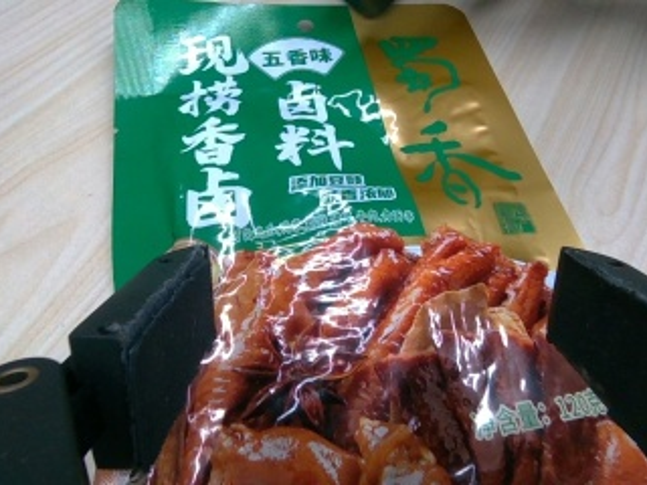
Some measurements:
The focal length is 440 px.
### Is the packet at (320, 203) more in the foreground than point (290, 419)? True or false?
false

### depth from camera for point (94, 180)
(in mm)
approx. 168 millimetres

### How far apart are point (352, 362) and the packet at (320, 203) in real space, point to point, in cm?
approx. 6.3 centimetres

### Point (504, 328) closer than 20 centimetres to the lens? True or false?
true

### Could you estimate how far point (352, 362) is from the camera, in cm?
approx. 9.9 centimetres

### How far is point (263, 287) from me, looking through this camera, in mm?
approx. 113 millimetres

